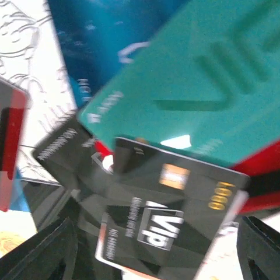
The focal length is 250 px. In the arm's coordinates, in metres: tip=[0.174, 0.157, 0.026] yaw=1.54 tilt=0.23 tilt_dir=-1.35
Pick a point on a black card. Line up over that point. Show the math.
Black card: pixel (168, 204)
Where the gripper would land: (169, 197)
Error right in the image ≈ 0.000 m
Error up in the image ≈ -0.005 m
Image right, in the arm's axes = (cos(yaw), sin(yaw)) = (cos(1.54), sin(1.54)) = (0.031, 1.000)
Image up, in the arm's axes = (-sin(yaw), cos(yaw)) = (-1.000, 0.031)
Move = error right × image right + error up × image up = 0.000 × (0.031, 1.000) + (-0.005) × (-1.000, 0.031) = (0.005, 0.000) m
Goal = tip + move = (0.174, 0.157) + (0.005, 0.000) = (0.179, 0.157) m
Distance to move = √(0.005² + 0.000²) = 0.005 m
Lined up before the move (within 0.02 m)? 0.005 < 0.02, so yes
